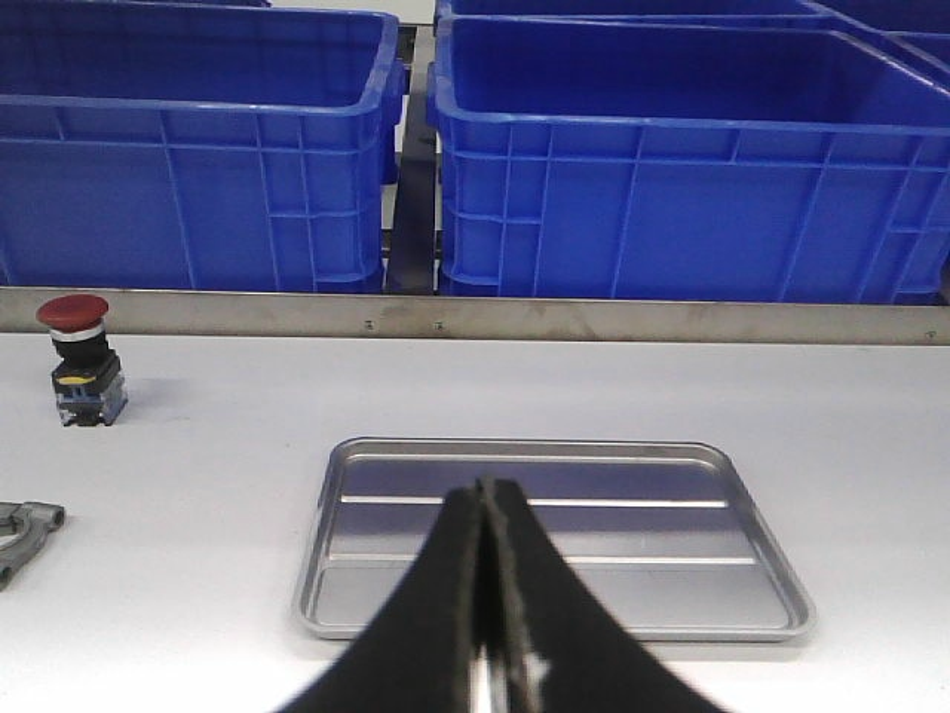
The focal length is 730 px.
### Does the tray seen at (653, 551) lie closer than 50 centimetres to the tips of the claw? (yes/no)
yes

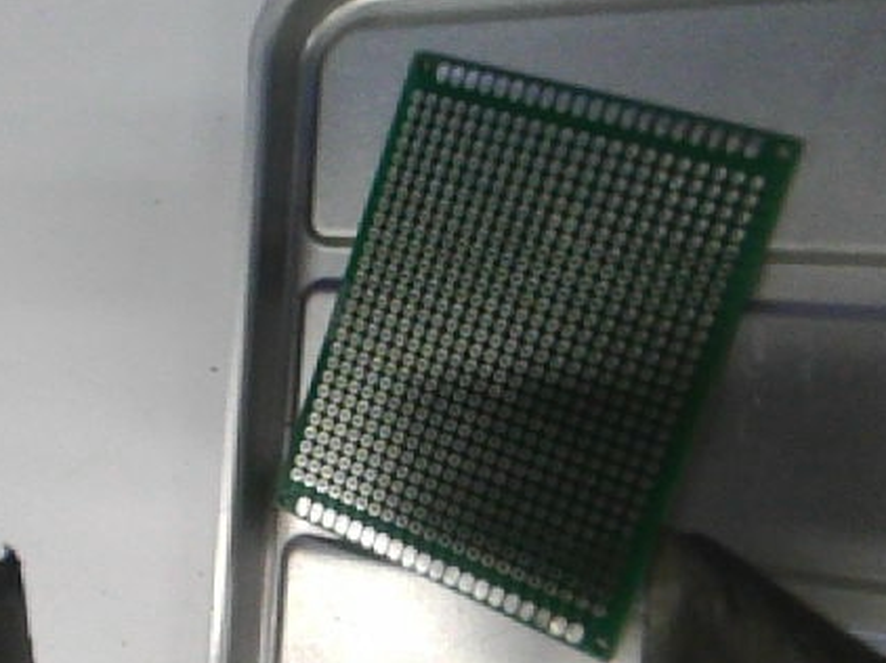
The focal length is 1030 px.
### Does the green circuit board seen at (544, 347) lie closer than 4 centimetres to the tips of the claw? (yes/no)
no

